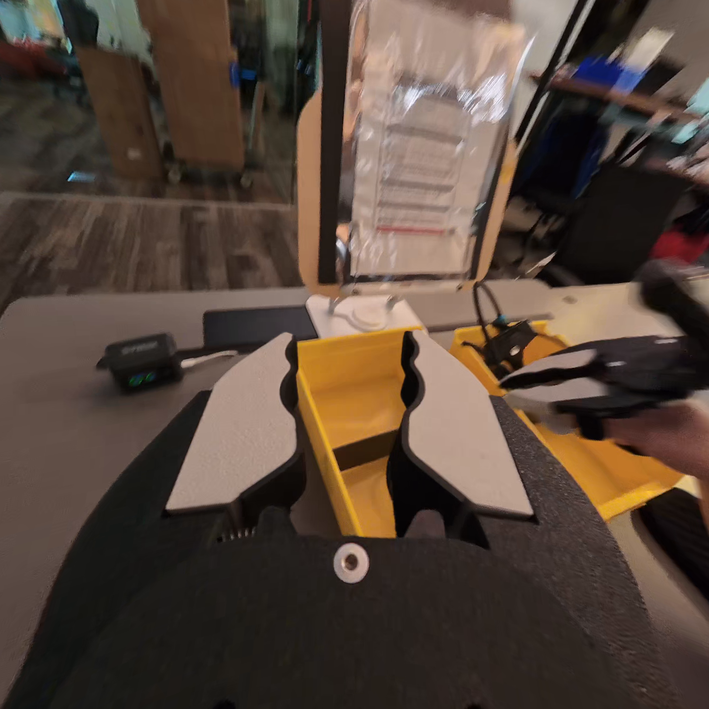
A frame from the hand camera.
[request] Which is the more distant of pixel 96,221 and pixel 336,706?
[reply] pixel 96,221
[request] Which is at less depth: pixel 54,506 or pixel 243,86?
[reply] pixel 54,506
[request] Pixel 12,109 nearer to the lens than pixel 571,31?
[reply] no
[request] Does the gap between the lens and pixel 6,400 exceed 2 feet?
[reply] no
